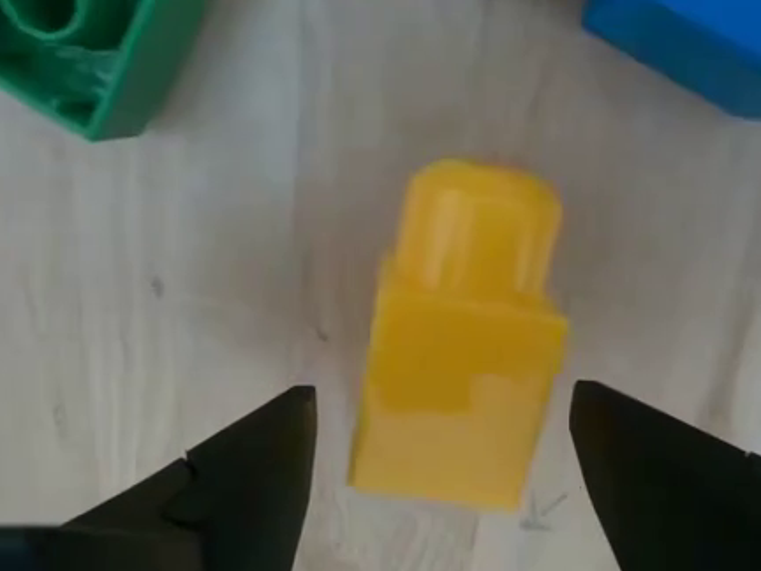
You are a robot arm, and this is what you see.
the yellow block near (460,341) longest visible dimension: 5.8 centimetres.
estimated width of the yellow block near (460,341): 3.0 centimetres.
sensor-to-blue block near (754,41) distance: 7.7 centimetres.
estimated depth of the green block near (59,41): 8.7 centimetres.
